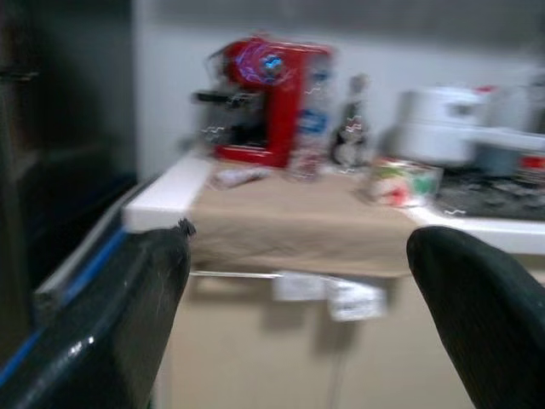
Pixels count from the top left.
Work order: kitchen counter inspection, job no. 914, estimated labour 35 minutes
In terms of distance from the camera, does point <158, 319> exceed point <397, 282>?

no

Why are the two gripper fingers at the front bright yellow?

They aren't yellow; they're black.

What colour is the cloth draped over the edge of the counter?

Beige

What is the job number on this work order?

914

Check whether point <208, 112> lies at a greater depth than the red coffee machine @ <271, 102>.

yes

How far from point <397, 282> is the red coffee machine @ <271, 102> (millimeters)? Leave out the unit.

468

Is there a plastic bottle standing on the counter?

Yes, there is.

